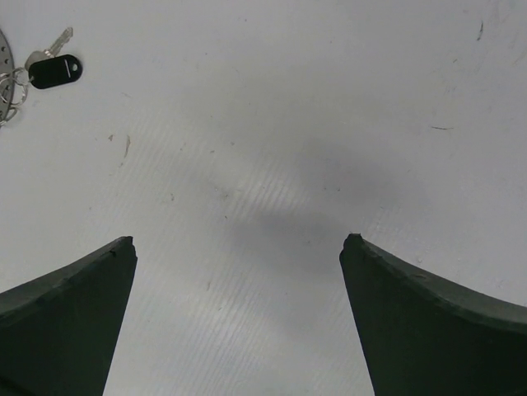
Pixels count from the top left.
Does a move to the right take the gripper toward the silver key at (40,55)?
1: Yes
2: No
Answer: 2
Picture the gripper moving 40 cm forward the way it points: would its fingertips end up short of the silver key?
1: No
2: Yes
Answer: 1
